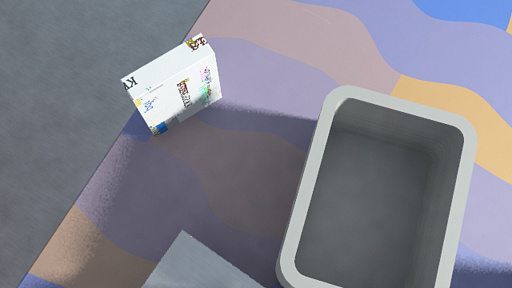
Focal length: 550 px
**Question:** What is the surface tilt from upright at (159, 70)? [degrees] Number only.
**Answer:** 90

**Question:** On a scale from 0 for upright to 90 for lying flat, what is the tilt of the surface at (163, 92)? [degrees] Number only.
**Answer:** 0

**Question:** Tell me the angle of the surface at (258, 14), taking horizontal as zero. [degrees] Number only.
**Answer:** 0

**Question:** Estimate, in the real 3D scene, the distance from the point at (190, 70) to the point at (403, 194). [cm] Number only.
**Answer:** 18

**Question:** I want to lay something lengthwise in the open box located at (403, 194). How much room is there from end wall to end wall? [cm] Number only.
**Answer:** 11

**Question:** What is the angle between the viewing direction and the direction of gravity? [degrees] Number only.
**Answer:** 16

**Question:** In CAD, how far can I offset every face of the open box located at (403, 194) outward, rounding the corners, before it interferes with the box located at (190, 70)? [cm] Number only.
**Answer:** 8

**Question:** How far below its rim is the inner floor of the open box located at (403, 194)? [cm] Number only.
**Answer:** 7

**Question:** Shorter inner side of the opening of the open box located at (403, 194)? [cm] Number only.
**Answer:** 8

